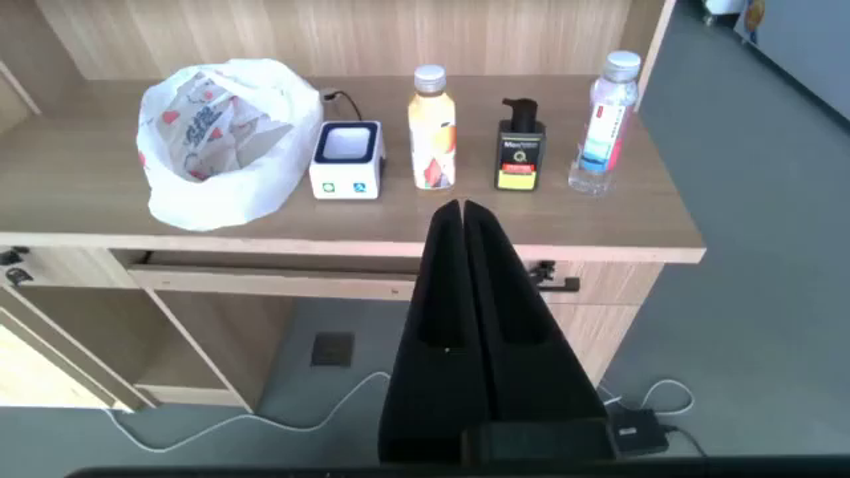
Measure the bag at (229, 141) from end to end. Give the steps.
Physical size: about 25.5 cm
Edges: (140, 159), (319, 125)
Size in the image = sqrt((319 - 140)^2 + (159 - 125)^2) = 182 px
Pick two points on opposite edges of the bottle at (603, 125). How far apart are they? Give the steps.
Physical size: about 19.4 cm
Edges: (582, 191), (627, 52)
Size in the image = sqrt((627 - 582)^2 + (191 - 52)^2) = 146 px
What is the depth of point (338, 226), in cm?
61.0
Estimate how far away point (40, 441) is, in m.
1.101
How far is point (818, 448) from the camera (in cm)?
114.4
